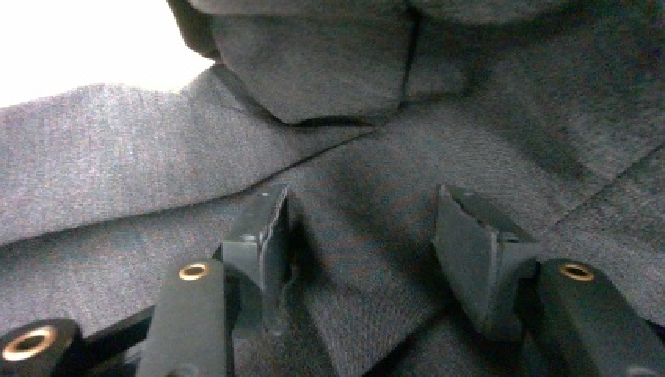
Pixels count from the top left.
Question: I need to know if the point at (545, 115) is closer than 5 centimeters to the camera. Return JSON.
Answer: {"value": false}

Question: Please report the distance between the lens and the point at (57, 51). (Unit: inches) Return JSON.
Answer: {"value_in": 7.0}

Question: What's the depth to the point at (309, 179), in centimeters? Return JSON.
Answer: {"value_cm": 13.0}

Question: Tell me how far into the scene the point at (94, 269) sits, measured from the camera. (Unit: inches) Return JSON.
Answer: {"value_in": 4.7}

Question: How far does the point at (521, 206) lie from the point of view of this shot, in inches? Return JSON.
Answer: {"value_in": 4.1}

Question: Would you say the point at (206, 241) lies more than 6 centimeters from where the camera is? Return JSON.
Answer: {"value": true}

